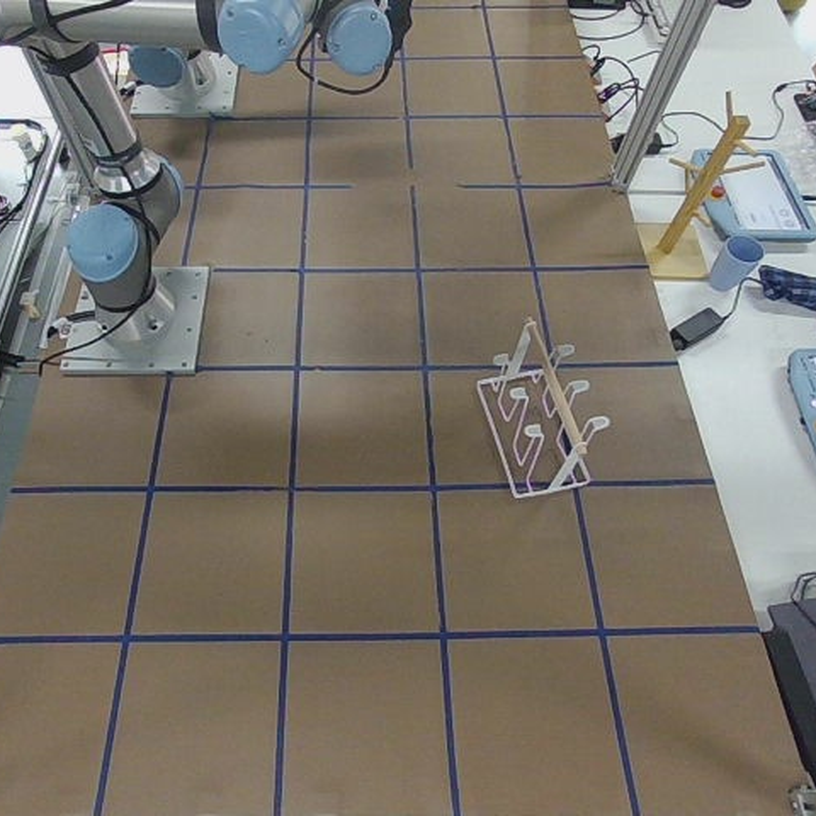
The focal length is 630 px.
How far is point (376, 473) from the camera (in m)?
1.076
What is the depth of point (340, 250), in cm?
132.6
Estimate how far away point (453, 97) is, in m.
1.575
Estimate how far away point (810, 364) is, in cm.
122.2
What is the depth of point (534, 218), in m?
1.366
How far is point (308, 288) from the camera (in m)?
1.275
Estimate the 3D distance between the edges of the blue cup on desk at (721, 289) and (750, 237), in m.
0.121
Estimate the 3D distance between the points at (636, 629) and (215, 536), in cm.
67.0
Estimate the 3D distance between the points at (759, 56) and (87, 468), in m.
2.065
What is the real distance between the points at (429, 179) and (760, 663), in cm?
111.4
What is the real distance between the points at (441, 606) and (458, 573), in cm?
5.8
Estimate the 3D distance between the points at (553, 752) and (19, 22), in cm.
112.2
